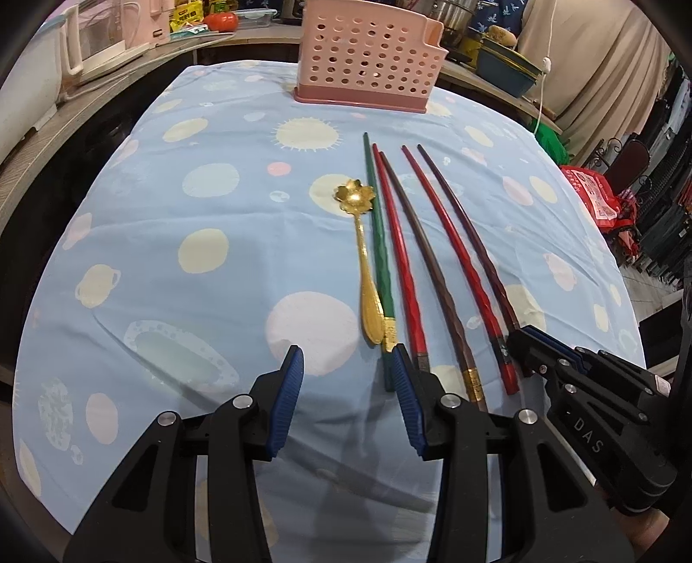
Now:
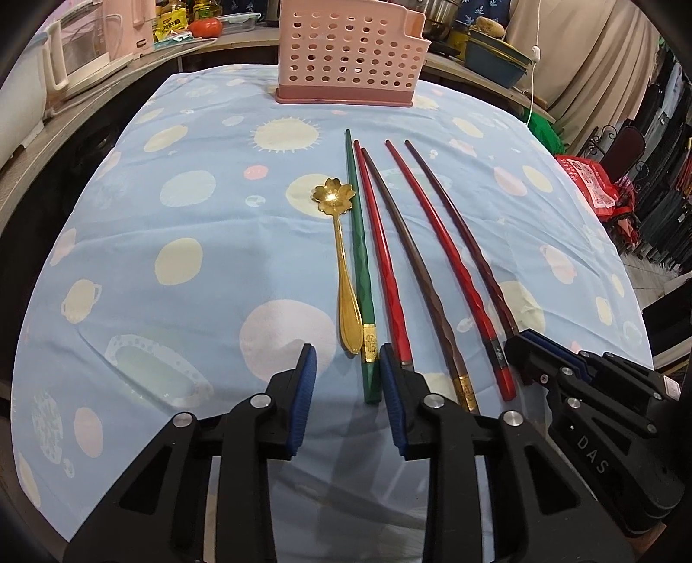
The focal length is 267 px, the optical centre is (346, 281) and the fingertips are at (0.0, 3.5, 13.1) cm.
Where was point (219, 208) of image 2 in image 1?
[243, 201]
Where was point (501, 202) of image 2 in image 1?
[510, 211]
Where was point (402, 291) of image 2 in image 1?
[418, 289]
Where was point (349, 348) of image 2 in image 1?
[371, 339]
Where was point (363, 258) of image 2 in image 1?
[383, 256]
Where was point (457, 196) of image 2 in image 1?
[469, 203]
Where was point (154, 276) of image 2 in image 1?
[177, 263]
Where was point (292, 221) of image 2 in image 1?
[316, 218]
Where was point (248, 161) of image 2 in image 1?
[270, 158]
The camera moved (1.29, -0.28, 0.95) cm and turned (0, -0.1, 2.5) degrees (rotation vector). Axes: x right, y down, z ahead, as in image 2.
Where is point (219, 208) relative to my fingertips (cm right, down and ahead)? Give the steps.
Match in image 1: (243, 201)
Lens distortion: too large to triangulate
Depth by eye ≈ 16.5 cm
Right of the camera ≈ -8.8 cm
Down from the camera ≈ -5.0 cm
From the fingertips = (right, down, depth) − fingertips = (-8.8, -5.0, 16.5) − (0.0, 3.5, 13.1) = (-8.8, -8.5, 3.4) cm
Would the fingertips close on that exact spot? no
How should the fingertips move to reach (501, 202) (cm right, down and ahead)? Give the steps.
Match in image 1: (510, 211)
Lens distortion: too large to triangulate
Depth by eye ≈ 21.7 cm
Right of the camera ≈ 14.9 cm
Down from the camera ≈ -7.5 cm
From the fingertips = (right, down, depth) − fingertips = (14.9, -7.5, 21.7) − (0.0, 3.5, 13.1) = (14.9, -11.0, 8.6) cm
Would the fingertips close on that exact spot? no
